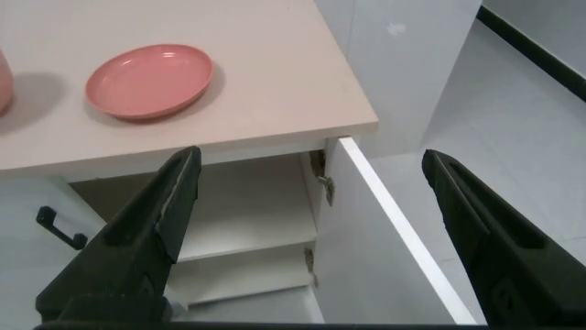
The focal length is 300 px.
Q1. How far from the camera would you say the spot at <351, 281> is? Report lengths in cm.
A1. Depth: 52.0 centimeters.

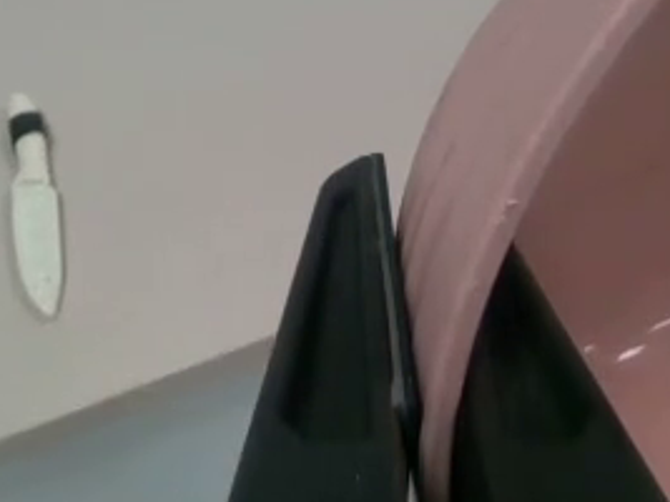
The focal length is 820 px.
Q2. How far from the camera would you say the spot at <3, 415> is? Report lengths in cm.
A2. Depth: 40.8 centimeters.

